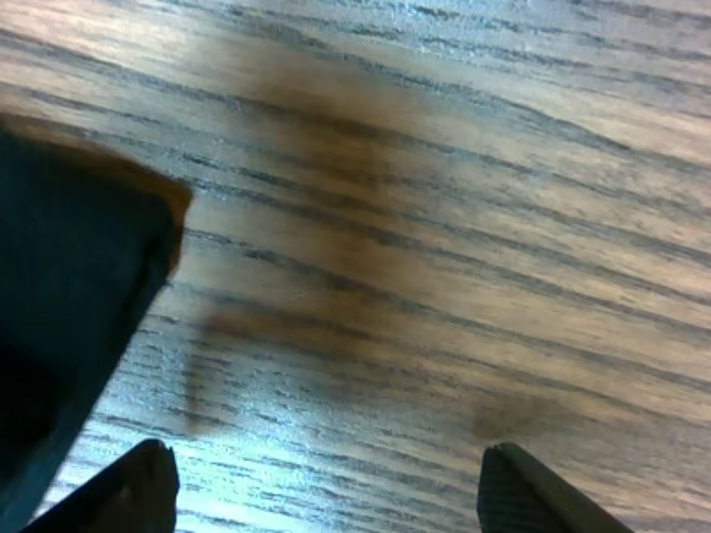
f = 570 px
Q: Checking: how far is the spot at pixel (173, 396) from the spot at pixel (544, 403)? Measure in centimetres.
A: 6.9 cm.
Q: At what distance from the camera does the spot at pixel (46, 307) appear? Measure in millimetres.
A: 94 mm.
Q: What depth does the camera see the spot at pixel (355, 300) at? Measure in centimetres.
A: 10.1 cm.
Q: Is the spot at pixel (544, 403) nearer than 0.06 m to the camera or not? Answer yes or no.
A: No.
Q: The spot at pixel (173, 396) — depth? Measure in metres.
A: 0.104 m.
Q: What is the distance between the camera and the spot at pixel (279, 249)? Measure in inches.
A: 3.9 in.
